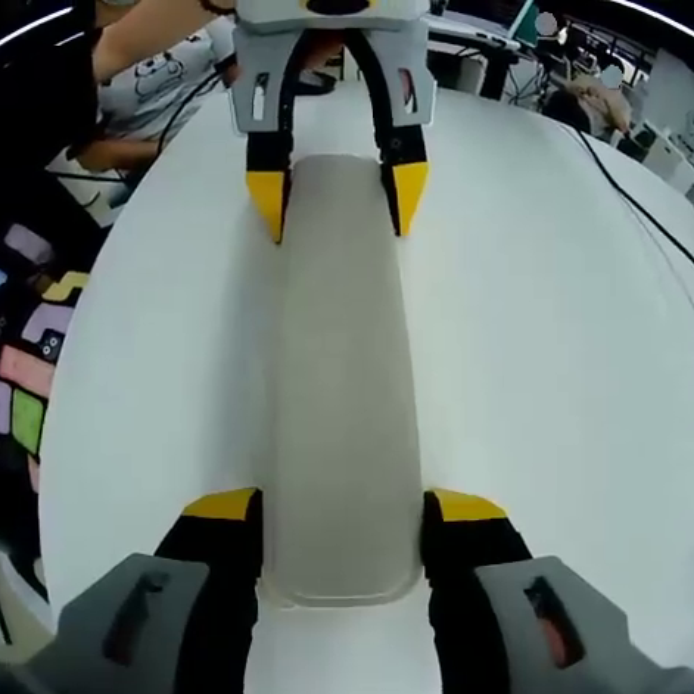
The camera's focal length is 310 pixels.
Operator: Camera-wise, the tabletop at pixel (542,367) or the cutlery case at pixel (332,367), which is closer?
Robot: The cutlery case
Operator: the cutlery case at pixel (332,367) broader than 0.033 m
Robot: Yes
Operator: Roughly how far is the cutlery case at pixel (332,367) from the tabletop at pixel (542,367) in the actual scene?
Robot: 11.9 cm
